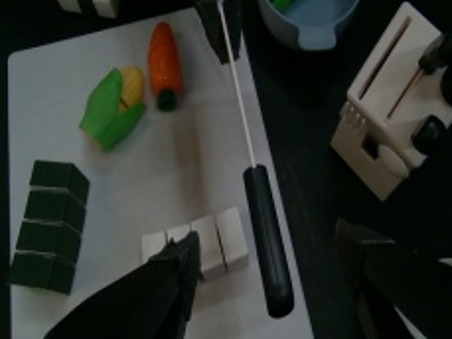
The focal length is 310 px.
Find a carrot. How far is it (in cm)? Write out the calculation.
Location: (166, 73)
Endpoints: (148, 68), (178, 64)
Size in the image = √((178 − 148)² + (68 − 64)²) = 30 px
Actual size ≈ 3.2 cm
Depth = focal length × actual size ÷ size in the image = 310 × 3.2 ÷ 30 = 33.1 cm
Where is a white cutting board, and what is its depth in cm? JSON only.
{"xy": [188, 164], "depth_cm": 33.4}
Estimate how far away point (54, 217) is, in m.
0.279
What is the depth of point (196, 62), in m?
0.367
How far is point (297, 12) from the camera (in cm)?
38.2
